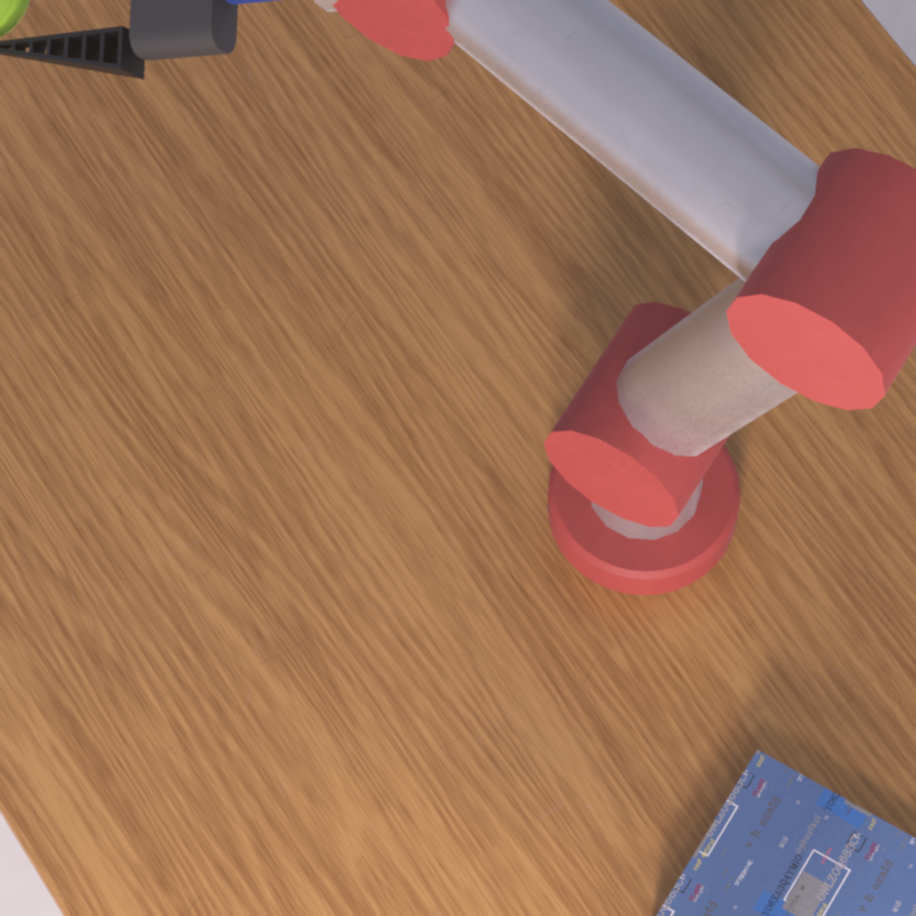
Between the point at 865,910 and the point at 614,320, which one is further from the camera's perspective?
the point at 614,320

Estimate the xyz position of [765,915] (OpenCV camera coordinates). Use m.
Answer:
(0.196, 0.292, 2.087)

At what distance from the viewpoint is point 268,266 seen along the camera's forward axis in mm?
2317

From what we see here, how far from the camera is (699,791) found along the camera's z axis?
2148mm

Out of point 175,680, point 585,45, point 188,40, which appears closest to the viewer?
point 585,45

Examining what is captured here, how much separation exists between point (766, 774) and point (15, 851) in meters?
0.976

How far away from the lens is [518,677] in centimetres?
218.3

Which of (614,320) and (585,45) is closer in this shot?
(585,45)

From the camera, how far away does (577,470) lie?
2.098 m

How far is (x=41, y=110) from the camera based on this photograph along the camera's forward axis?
2.373 meters

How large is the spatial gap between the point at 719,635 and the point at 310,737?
0.282m

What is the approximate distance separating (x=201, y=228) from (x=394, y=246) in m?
0.138

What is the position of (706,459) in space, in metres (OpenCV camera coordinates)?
(0.158, 0.001, 2.075)

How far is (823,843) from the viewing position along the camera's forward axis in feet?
6.914

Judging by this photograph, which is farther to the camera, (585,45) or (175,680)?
(175,680)

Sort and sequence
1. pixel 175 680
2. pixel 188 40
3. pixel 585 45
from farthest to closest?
1. pixel 175 680
2. pixel 188 40
3. pixel 585 45

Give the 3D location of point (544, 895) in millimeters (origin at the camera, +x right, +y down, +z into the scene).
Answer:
(56, 283, 2118)

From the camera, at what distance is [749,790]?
6.966 feet

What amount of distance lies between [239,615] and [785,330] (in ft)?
1.828

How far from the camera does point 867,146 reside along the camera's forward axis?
2356mm

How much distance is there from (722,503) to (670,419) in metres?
0.211

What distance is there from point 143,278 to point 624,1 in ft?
1.359

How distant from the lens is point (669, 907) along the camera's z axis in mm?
2090
